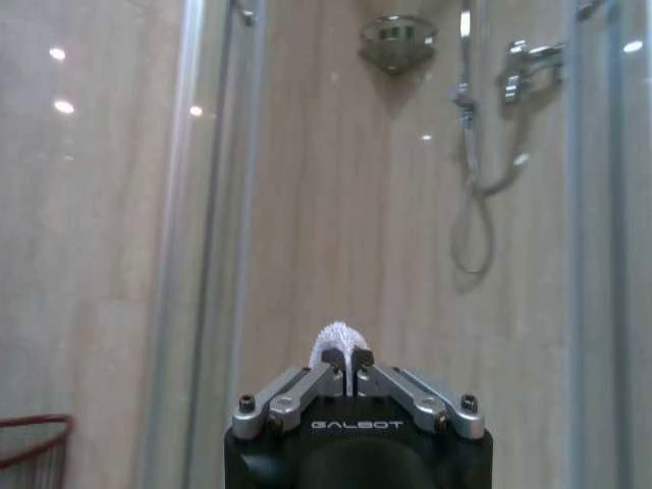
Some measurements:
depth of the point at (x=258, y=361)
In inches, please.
Looks like 41.0in.

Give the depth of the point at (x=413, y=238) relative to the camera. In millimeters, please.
1319mm from the camera.

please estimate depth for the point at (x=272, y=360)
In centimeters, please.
Its depth is about 106.8cm.

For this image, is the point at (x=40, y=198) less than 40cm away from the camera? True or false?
False

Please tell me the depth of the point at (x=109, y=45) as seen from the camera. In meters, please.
0.869m from the camera.

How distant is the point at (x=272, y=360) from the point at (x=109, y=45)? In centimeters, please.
It comes to 80.9cm.

